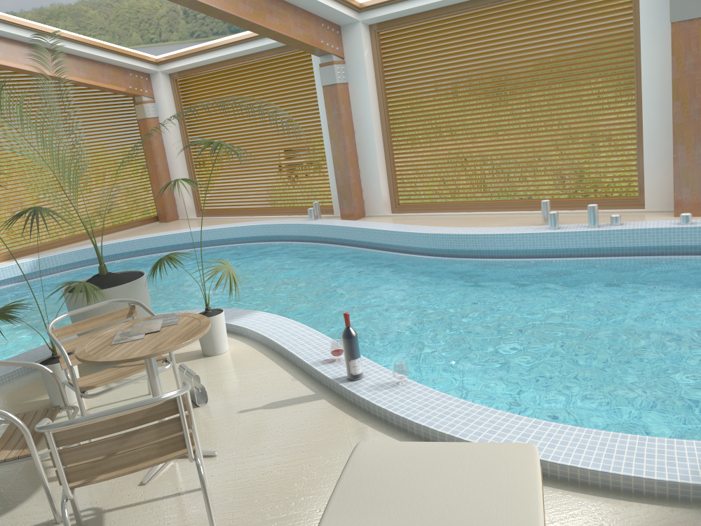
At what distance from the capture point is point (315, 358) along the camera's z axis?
4.38 m

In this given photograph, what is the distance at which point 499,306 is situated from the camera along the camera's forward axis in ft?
19.4

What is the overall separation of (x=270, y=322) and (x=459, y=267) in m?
3.00

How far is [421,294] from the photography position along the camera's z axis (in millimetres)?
6636

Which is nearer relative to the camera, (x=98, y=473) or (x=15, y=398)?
(x=98, y=473)

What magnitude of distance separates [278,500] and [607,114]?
23.7ft

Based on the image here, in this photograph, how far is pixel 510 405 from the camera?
404 cm

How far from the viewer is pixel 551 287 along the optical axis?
20.6 ft

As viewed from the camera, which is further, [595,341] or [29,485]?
[595,341]

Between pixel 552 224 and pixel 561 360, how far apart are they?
3.03m

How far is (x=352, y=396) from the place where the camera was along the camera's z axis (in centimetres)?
377

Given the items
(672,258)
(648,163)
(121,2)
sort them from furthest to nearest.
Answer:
(121,2)
(648,163)
(672,258)

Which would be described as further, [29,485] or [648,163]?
[648,163]

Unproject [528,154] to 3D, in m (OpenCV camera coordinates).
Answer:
(4.74, -2.88, 16.53)

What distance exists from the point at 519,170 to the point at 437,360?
1281cm

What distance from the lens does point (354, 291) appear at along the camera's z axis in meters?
7.12

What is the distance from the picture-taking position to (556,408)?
392 cm

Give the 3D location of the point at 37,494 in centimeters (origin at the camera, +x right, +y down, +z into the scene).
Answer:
(-165, 122, 327)

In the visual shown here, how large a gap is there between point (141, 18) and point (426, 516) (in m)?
17.9

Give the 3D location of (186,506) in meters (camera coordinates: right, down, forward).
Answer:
(-0.79, 1.17, 2.97)

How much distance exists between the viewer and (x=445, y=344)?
5.19m

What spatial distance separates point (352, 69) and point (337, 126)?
0.92 metres

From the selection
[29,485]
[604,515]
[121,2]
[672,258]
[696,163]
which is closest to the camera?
[604,515]
